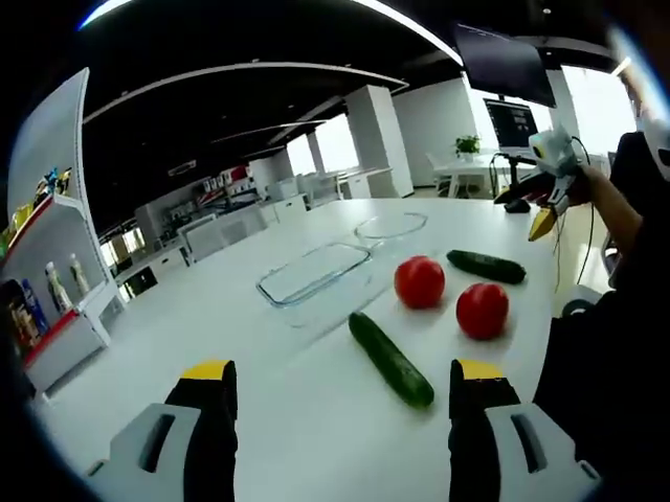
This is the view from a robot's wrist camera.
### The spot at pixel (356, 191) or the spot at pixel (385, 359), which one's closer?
spot at pixel (385, 359)

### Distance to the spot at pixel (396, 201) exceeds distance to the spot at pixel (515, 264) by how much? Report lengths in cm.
69.9

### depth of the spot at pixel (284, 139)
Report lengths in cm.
607.5

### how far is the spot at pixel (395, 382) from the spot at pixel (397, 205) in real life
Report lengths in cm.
81.4

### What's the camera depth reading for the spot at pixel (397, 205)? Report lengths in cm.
90.3

